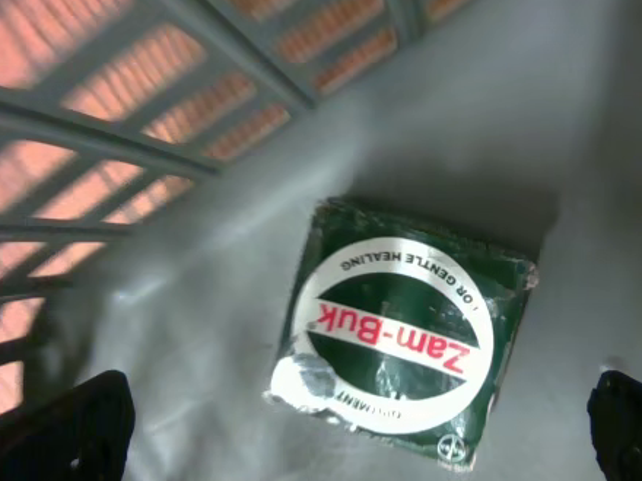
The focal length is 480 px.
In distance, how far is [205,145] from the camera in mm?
130

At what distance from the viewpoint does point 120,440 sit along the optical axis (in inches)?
3.78

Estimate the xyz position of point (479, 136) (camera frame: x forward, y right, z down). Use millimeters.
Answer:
(151, 52, -34)

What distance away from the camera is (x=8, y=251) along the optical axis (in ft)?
0.423

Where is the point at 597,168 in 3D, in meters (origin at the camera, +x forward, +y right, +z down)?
(0.143, 0.088, -0.023)

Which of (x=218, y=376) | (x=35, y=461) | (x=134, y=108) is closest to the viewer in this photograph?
(x=35, y=461)

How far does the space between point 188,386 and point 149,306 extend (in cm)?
3.2

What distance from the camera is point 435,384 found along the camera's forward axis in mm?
132

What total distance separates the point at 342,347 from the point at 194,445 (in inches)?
3.08

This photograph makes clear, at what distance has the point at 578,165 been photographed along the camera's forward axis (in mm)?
144

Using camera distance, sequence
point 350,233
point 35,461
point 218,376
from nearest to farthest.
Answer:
point 35,461, point 350,233, point 218,376

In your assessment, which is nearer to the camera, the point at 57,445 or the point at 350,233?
the point at 57,445

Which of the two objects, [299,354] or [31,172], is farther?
[299,354]

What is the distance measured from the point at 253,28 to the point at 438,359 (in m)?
0.096

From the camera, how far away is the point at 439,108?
6.03 inches

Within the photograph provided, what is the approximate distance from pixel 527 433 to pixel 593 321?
4.3 cm

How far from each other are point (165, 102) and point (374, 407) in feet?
0.319

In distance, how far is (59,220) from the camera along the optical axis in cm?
12.8

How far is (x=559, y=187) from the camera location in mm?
146

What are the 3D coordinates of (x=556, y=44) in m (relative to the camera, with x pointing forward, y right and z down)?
(0.143, 0.075, -0.062)

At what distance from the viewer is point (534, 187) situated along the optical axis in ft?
0.483

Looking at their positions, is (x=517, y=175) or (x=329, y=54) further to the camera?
(x=517, y=175)

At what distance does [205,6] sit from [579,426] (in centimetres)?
15.9
